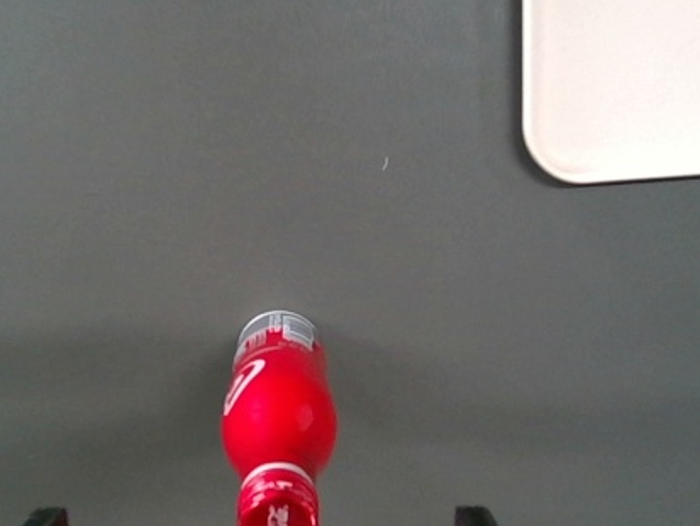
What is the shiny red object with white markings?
It's a bottle, and it looks like a Coke bottle.
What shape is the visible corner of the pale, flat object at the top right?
Rounded
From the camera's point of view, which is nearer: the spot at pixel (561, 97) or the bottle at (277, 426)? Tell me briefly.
Should be the bottle at (277, 426).
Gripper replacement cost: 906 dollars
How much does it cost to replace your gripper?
906 dollars
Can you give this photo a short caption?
Red bottle near a pale tray
